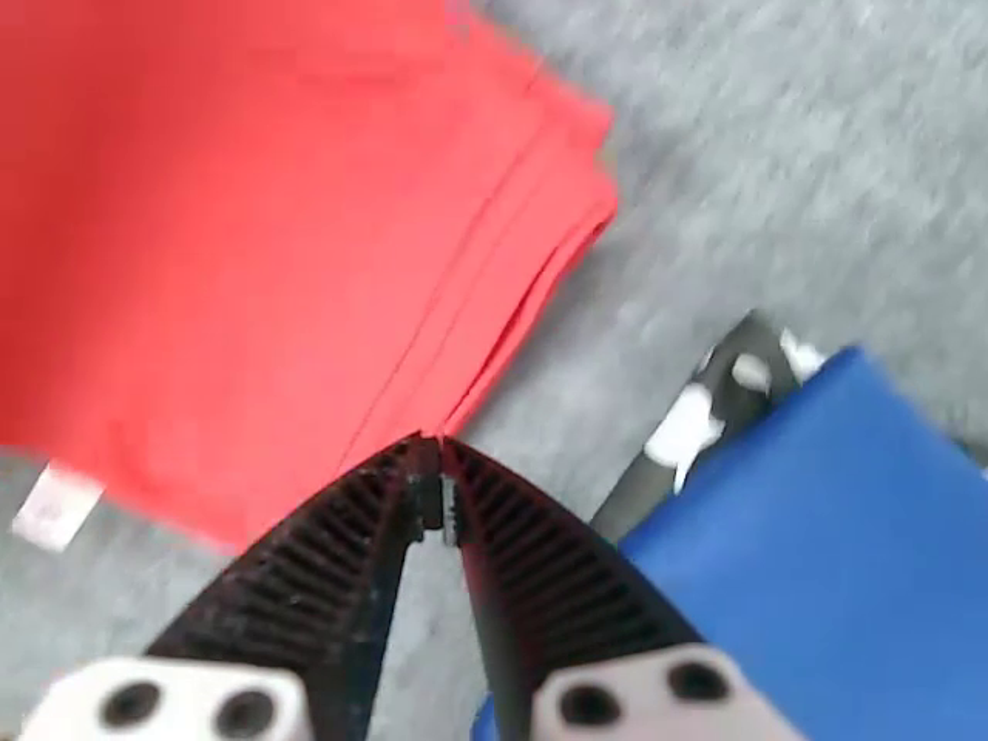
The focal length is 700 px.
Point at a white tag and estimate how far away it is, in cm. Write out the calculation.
Location: (64, 497)
Edge pixels: (31, 492), (82, 524)
Apparent span = √((82 − 31)² + (524 − 492)²) = 60 px
Real span ≈ 1.8 cm
Depth = focal length × real span ÷ apparent span = 700 × 1.8 ÷ 60 = 21.0 cm
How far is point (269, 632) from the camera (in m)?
0.086
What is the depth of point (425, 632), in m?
0.236
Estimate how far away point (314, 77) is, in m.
0.171
